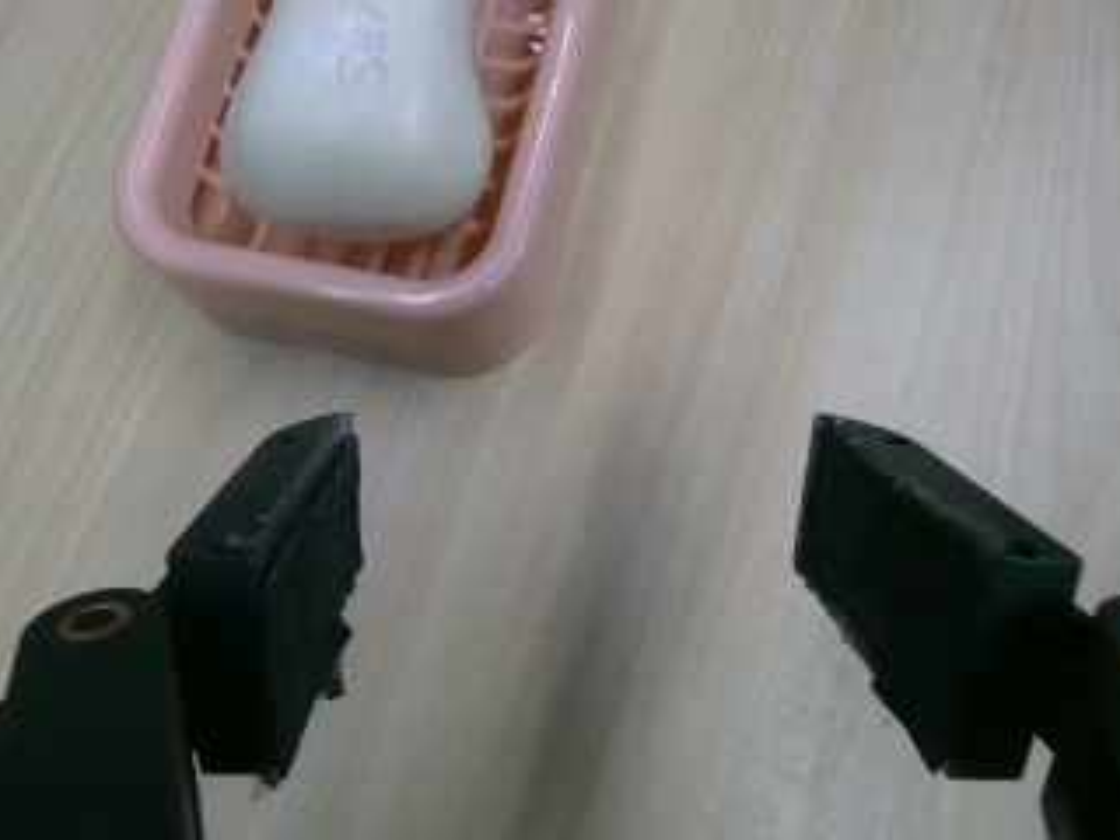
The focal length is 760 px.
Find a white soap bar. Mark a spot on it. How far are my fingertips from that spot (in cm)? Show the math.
Where the fingertips would meet: at (579, 470), depth ≈ 11.4 cm
White soap bar: at (358, 145), depth ≈ 13.1 cm
Ahead = object depth - fingertip depth = 13.1 - 11.4 = 1.7 cm
Right of the fingertips ≈ -3.7 cm
Down from the fingertips ≈ -5.5 cm
Distance = sqrt(ahead^2 + right^2 + down^2) = sqrt(1.7^2 + (-3.7)^2 + (-5.5)^2) = 6.8 cm
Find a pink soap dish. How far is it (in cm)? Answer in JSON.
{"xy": [435, 306], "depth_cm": 13.7}
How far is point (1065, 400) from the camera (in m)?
0.156
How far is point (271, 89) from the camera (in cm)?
13.3
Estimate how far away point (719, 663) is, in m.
0.151
